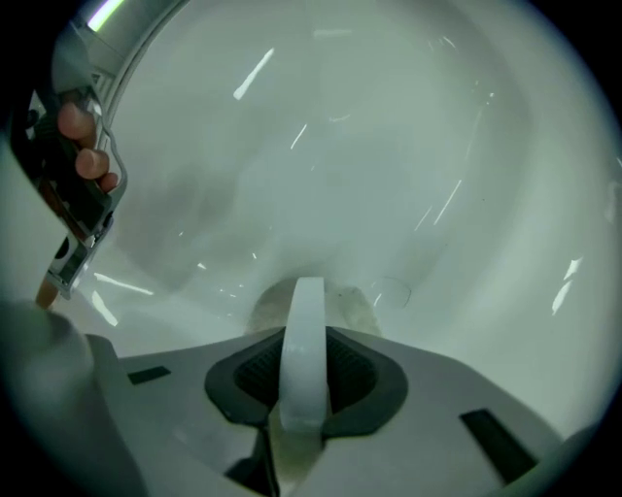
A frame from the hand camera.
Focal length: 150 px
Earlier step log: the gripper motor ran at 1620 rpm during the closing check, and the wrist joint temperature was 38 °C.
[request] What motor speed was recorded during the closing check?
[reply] The motor speed recorded during the closing check was 1620 rpm.
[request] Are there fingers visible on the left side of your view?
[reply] Yes, a few fingertips.
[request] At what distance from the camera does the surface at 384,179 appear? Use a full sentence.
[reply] The surface at 384,179 appears at a camera distance of 13.3 cm.
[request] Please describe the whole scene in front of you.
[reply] The view is mostly filled by a smooth, glossy white surface that looks curved and has bright streaks of reflected light. At the bottom, a gripper with dark, ribbed pads has a white bar-like piece between them. On the left, some fingers show in what looks like a reflection beside dark equipment.
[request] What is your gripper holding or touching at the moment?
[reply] A white, bar-like object.
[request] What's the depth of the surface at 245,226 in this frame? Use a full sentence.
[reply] The surface at 245,226 lies at roughly 14.8 cm from the camera.
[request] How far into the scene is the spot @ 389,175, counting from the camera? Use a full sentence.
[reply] Looking through the camera, the spot @ 389,175 is about 13.2 cm away.
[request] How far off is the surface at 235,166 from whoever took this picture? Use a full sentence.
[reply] Measured from the camera, the surface at 235,166 is 12.9 cm away.
